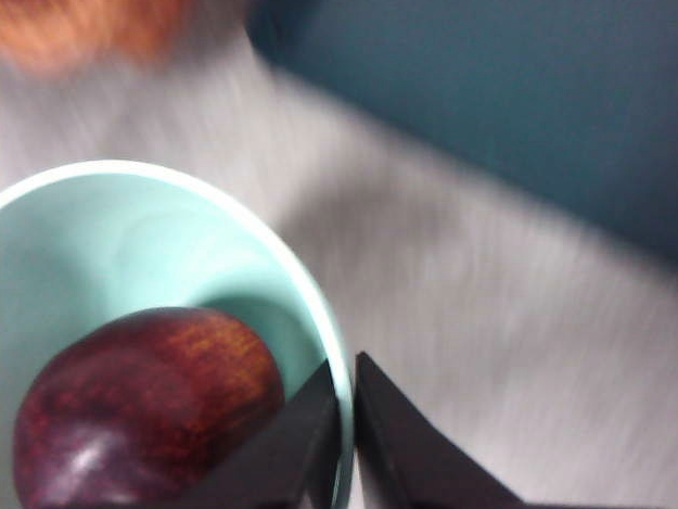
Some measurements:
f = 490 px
closer one (the surface at (363, 434), the surface at (352, 32)): The surface at (363, 434)
the surface at (659, 278) distance from viewpoint: 170 millimetres
the surface at (520, 103) depth (from camera): 189 millimetres
extra camera distance the surface at (537, 231) compared to the surface at (127, 183): 54 millimetres
depth of the surface at (516, 103): 189 millimetres
straight-line distance the surface at (363, 434) to the surface at (520, 103): 146 millimetres
